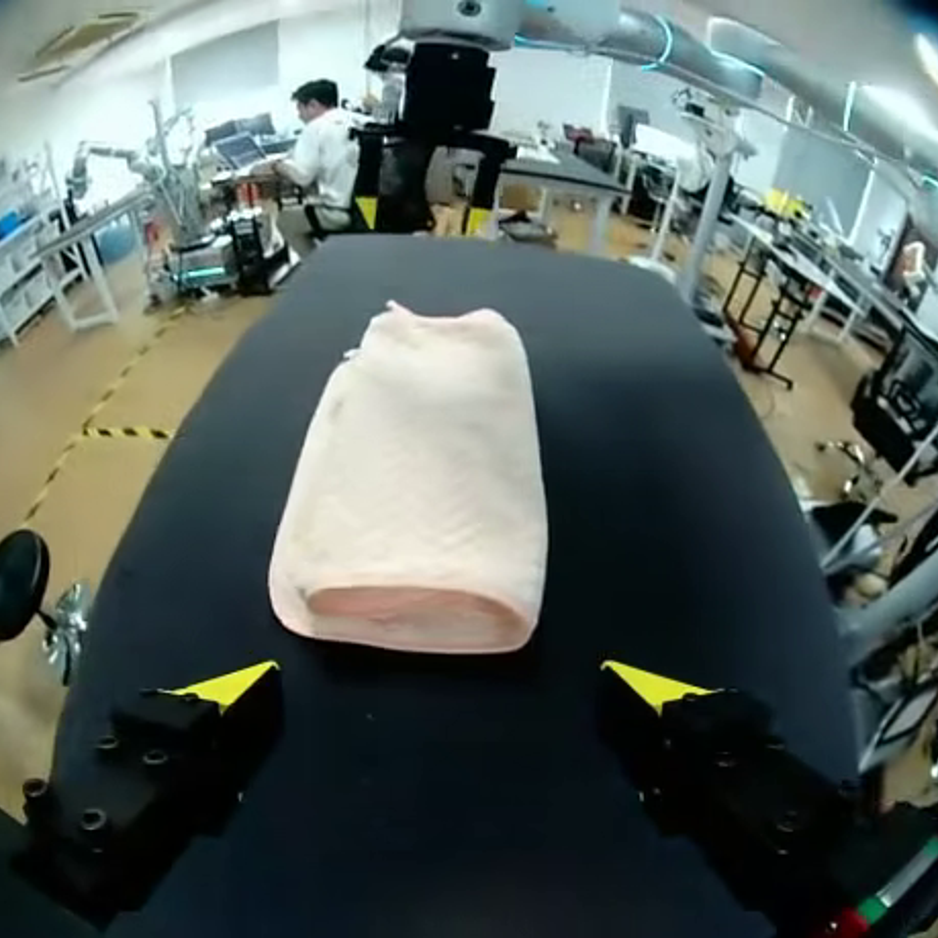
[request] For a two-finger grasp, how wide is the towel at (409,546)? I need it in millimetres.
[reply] 205
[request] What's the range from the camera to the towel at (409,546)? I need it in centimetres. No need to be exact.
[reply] 28
